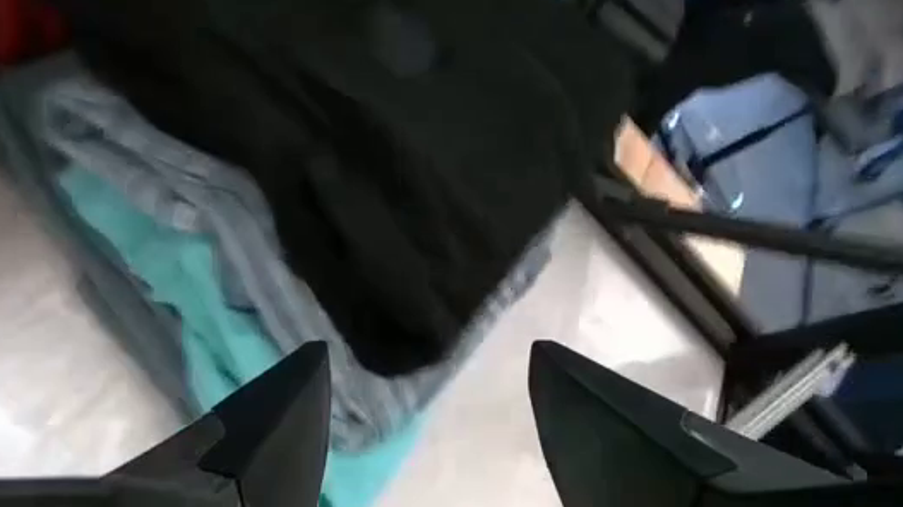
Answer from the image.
1. Which way must you shift to be aligned with the cloth @ [199, 196]: left or right?
Left.
2. If the hand keeps moving straight where it points, how far until the fingertips are level with the black garment @ [401, 84]?
0.163m.
3. The turquoise fabric @ [230, 351], relative to the gripper: left side or right side?
Left.
4. How far ahead of your fingertips is the cloth @ [199, 196], counting only the way the gripper faces?
0.126m.
5. the move, not forward, that aims the claw at the black garment @ [401, 84]?
0.000m left; 0.050m up.
6. vertical distance from gripper axis to the cloth @ [199, 196] (end-effector frame)?
0.008m up.
